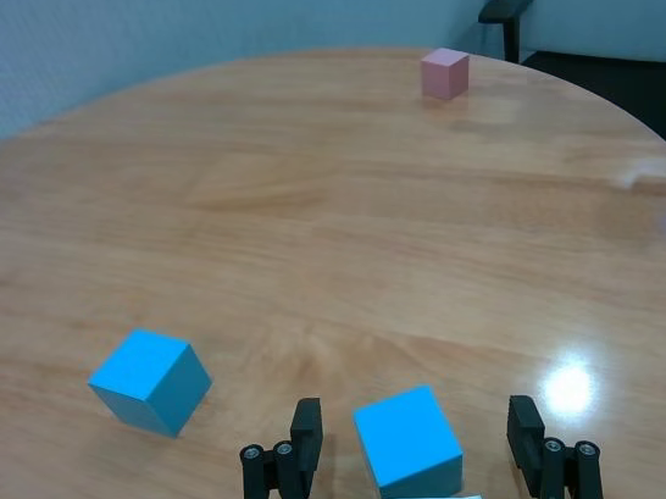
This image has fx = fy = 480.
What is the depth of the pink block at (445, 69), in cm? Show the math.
Actual size ≈ 4.2 cm
Edges: (445, 49), (445, 99)
Apparent size = 99 - 49 = 50 px
Depth = focal length × actual size / apparent size = 480 × 4.2 / 50 = 40.3 cm
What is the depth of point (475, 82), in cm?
43.3
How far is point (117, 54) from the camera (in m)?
0.511
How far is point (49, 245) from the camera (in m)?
0.315
